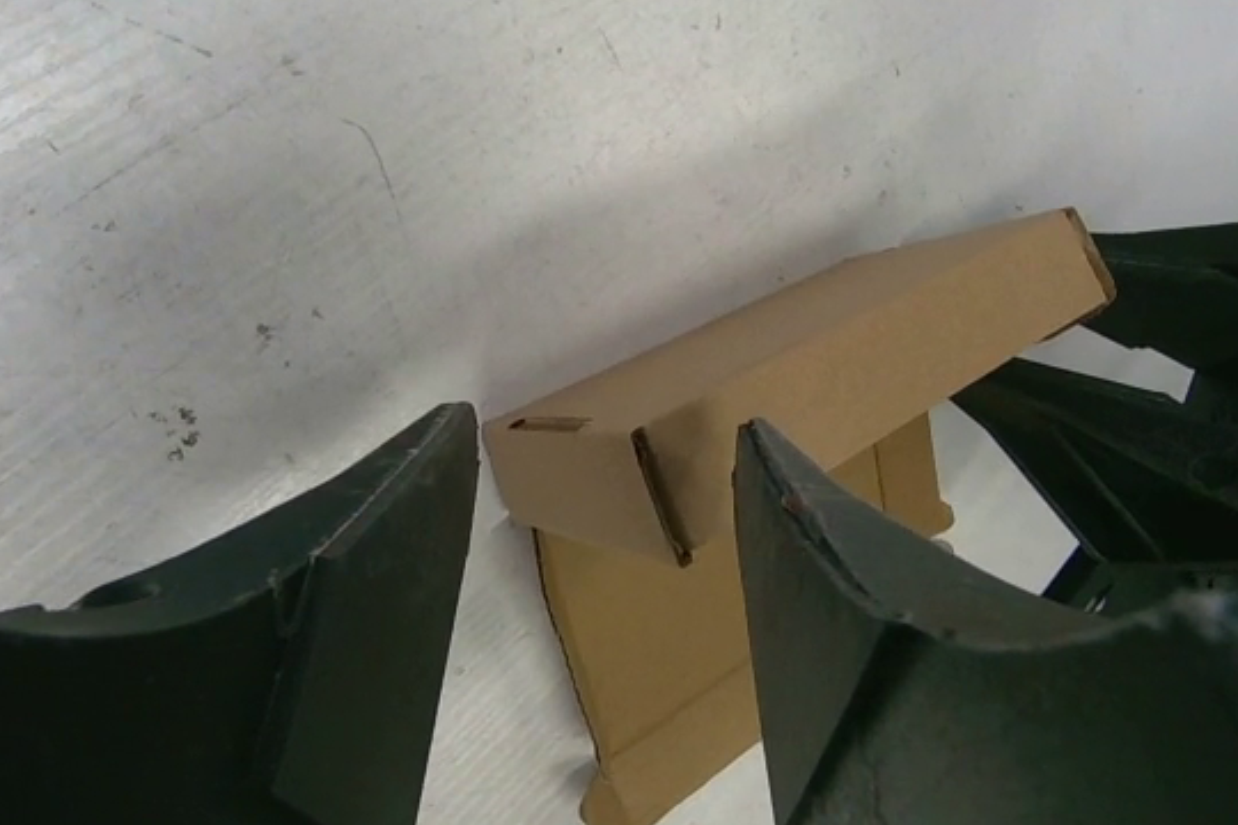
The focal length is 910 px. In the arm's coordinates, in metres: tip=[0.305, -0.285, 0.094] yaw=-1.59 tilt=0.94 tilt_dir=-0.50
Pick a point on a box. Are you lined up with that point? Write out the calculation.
Box: at (615, 466)
Spot straight below the gripper: (435, 373)
Gap right in the picture ≈ 0.008 m
Gap up in the picture ≈ -0.009 m
Picture right, in the arm's axes = (cos(yaw), sin(yaw)) = (cos(-1.59), sin(-1.59)) = (-0.019, -1.000)
Picture up, in the arm's axes = (-sin(yaw), cos(yaw)) = (1.000, -0.019)
Move = gap right · picture right + gap up · picture up = 0.008 · (-0.019, -1.000) + (-0.009) · (1.000, -0.019) = (-0.009, -0.008) m
Target = tip + move = (0.305, -0.285) + (-0.009, -0.008) = (0.296, -0.293) m
Distance to move = √((-0.009)² + (-0.008)²) = 0.012 m
Lined up (within 0.02 m)? 0.012 < 0.02, so yes
